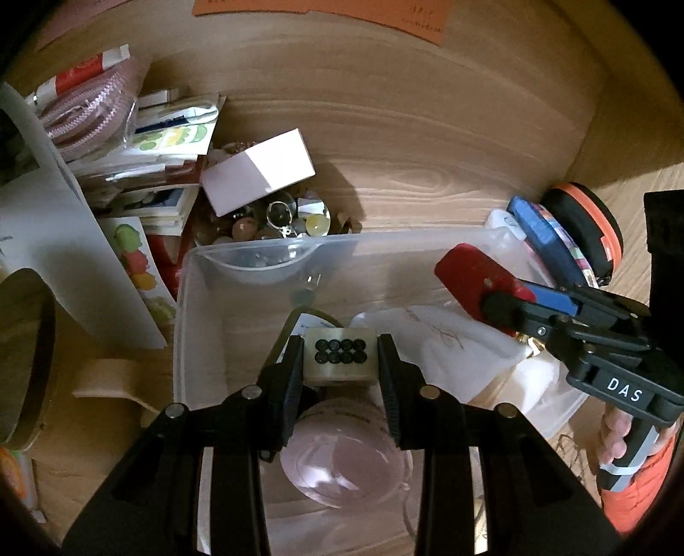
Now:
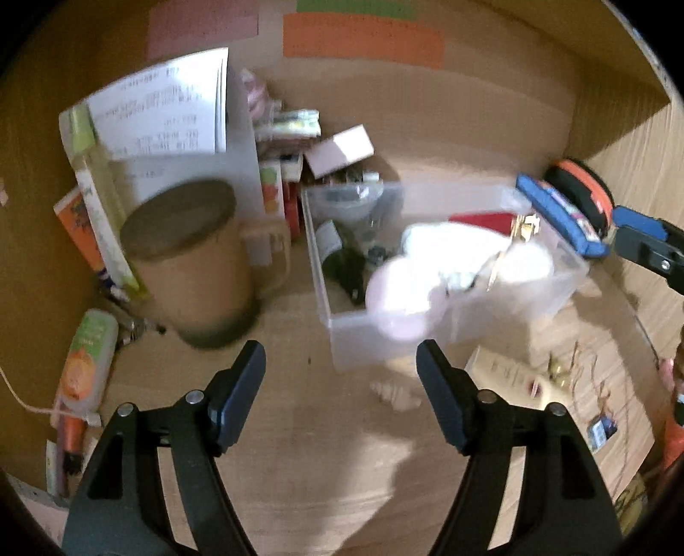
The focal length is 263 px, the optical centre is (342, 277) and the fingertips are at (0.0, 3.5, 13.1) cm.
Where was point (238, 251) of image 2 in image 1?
[80, 412]
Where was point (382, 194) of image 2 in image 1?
[320, 246]
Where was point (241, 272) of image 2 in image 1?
[97, 428]
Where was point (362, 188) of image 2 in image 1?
[287, 243]
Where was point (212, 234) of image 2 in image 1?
[30, 423]
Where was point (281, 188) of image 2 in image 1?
[151, 254]
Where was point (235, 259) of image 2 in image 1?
[79, 425]
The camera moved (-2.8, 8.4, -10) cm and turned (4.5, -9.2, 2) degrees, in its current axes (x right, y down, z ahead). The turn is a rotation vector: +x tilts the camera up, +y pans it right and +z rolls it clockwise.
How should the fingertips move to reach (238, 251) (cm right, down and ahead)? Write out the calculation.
Match in image 1: (80, 412)
Lens distortion: too large to triangulate
Depth by eye ≈ 16.9 cm
Right of the camera ≈ -7.1 cm
Down from the camera ≈ -1.8 cm
Offset = (right, down, depth) − fingertips = (-7.1, -1.8, 16.9) − (0.0, 3.5, 13.1) = (-7.1, -5.3, 3.8) cm
If I closed now, would that point be between the fingertips? no
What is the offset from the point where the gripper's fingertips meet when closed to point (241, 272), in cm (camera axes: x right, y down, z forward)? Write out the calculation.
Match in image 1: (97, 428)
Lens distortion: too large to triangulate
Depth by eye ≈ 18.0 cm
Right of the camera ≈ -7.3 cm
Down from the camera ≈ -0.4 cm
Offset = (right, down, depth) − fingertips = (-7.3, -0.4, 18.0) − (0.0, 3.5, 13.1) = (-7.3, -3.9, 4.9) cm
If I closed now, would that point be between the fingertips? no
